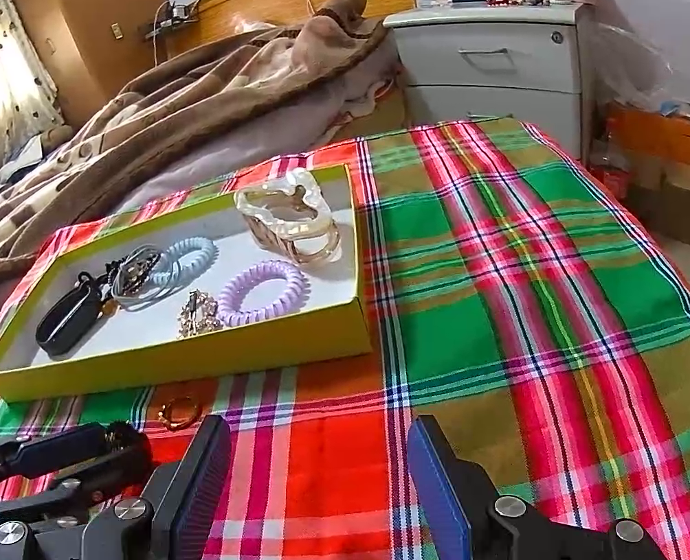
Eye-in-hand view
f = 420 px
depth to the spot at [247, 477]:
16.0 cm
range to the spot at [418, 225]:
27.3 cm
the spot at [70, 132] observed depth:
199.0 cm
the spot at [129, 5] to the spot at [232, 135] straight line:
173.0 cm
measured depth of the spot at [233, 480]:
16.1 cm
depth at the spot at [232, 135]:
65.0 cm
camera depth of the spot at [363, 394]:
18.2 cm
